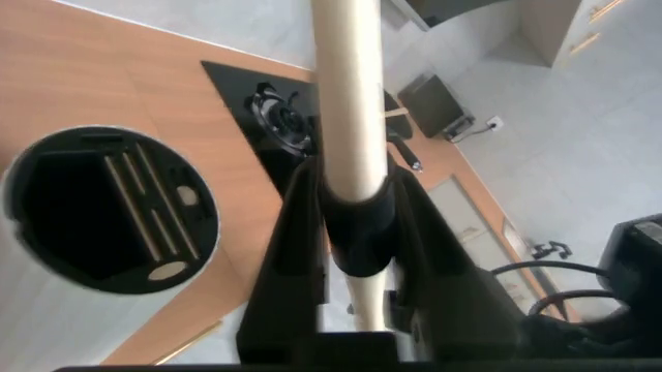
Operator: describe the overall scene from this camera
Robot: A tilted view of a kitchen with a wood-coloured countertop, a black hob and pale walls and cabinets. A pale rod runs down the middle of the frame, with dark gripper parts around its lower part. A round container with a dark inside is on the left, and a dark flat-screened device stands near the wall.
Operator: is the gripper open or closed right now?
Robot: Looks closed, around a pale rod
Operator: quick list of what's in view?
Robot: pale rod, black gripper parts, round dark container, countertop, black hob, dark flat-screened device, wall socket, cabinets, cables
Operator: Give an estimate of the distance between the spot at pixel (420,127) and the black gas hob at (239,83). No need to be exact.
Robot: 45 inches
